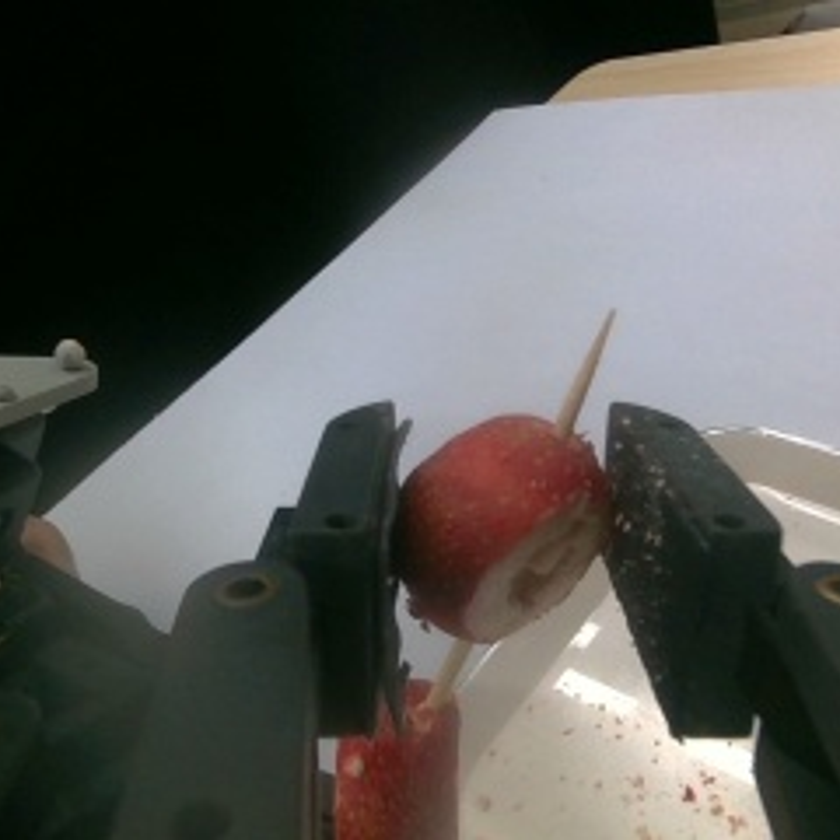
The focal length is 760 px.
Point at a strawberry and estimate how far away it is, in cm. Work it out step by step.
Location: (393, 768)
Edge pixels: (337, 759), (456, 759)
Apparent size = 456 - 337 = 119 px
Real size: about 1.8 cm
Distance from the camera = focal length * real size / apparent size = 760 * 1.8 / 119 = 11.5 cm
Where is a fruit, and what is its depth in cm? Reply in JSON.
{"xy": [502, 498], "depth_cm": 8.7}
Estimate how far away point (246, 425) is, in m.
0.419
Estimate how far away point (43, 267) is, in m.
0.905
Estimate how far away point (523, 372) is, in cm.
33.1
